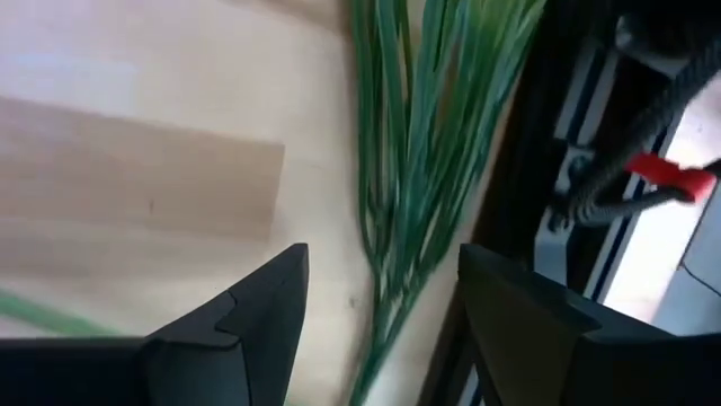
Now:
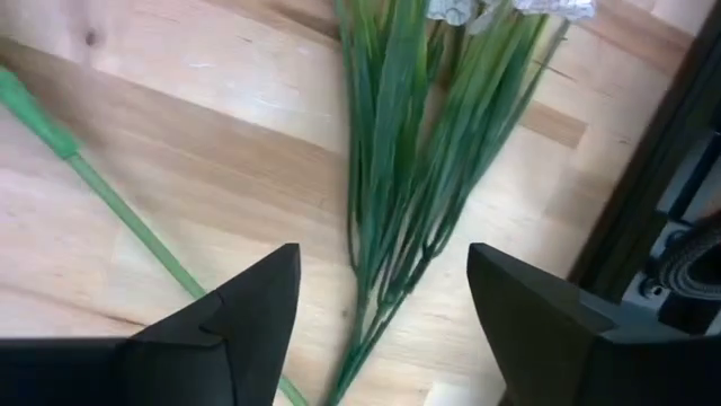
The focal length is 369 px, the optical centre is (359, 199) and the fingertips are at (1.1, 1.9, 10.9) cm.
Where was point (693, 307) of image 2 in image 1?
[589, 232]
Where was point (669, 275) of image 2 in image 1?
[578, 208]
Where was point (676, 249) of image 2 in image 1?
[584, 183]
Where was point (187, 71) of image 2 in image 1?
out of view
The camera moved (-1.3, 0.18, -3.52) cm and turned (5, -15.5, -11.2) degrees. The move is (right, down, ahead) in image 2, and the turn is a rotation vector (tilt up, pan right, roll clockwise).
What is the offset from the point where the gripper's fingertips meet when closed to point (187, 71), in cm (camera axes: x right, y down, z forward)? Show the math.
Match in image 1: out of view, so can't triangulate
Estimated depth ~ 12.8 cm
Right of the camera = (x - centre x) * depth / focal length = (187 - 359) * 12.8 / 369 = -6.0 cm
Down from the camera = (y - centre y) * depth / focal length = (71 - 199) * 12.8 / 369 = -4.4 cm
Offset = (right, down, depth) - fingertips = (-6.0, -4.4, 12.8) - (1.1, 1.9, 10.9) = (-7.1, -6.3, 1.9) cm
Would closing now pinch that exact spot? no
